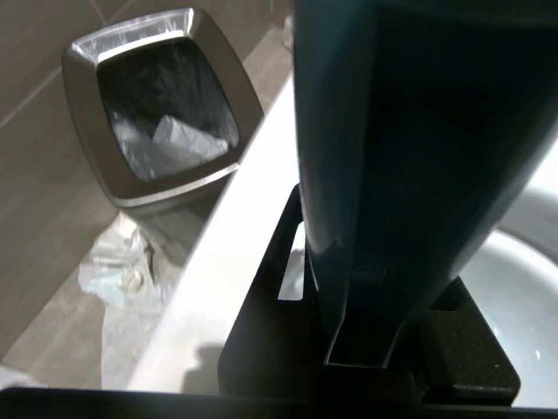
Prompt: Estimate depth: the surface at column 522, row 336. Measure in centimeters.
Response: ~28.9 cm

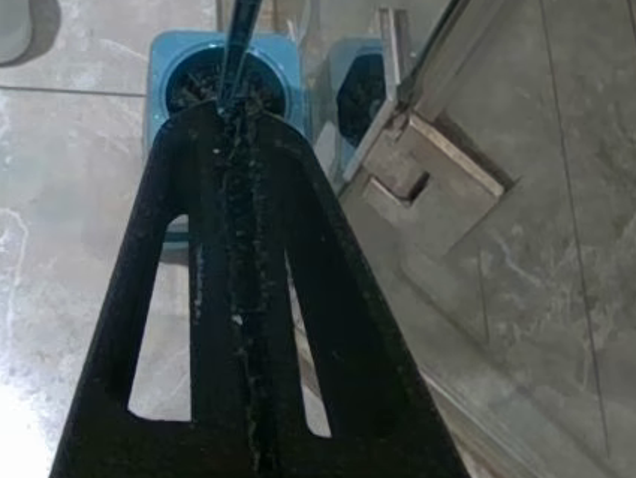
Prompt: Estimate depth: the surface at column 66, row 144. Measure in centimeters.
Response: ~76.3 cm

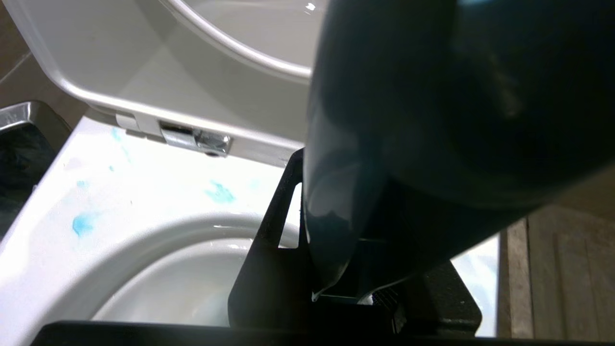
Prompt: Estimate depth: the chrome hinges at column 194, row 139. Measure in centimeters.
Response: ~26.3 cm

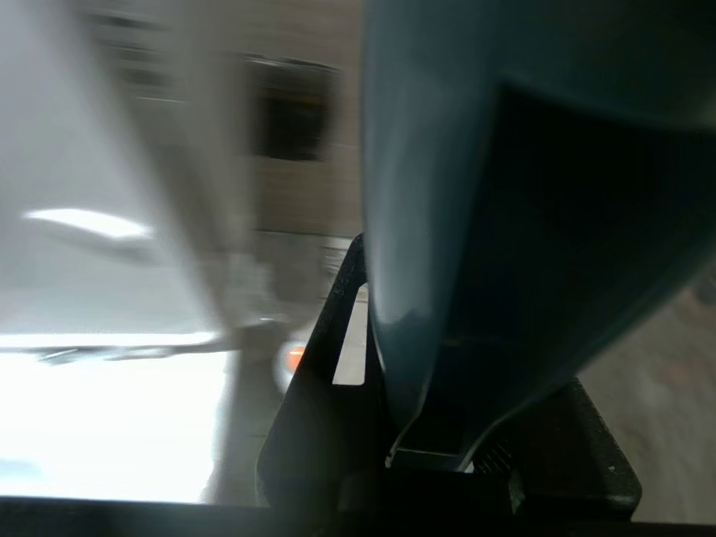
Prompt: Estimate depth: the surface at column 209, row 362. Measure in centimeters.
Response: ~39.3 cm

